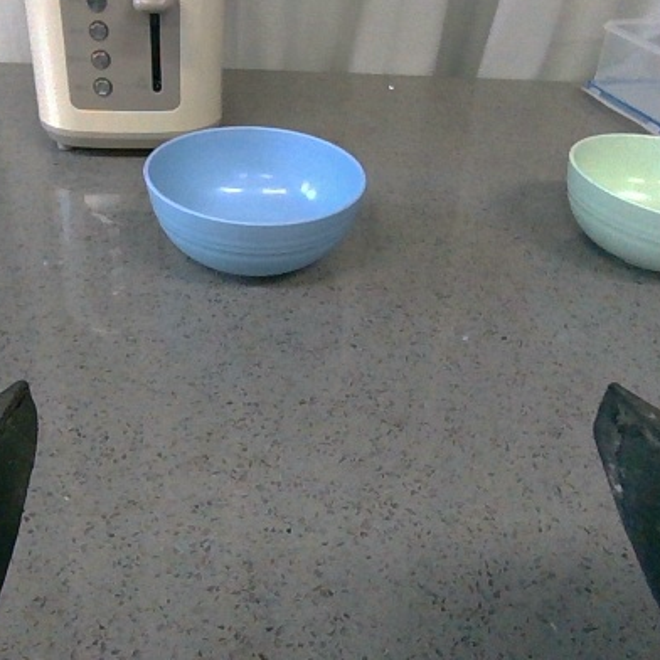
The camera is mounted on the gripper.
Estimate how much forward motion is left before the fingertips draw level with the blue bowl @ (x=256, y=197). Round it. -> Looks like 36 cm.
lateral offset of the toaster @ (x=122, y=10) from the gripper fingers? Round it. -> It comes to 10 cm left.
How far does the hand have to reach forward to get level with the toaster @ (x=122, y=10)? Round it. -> The toaster @ (x=122, y=10): 43 cm.
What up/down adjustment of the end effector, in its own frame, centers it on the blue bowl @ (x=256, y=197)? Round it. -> Shift 13 cm down.
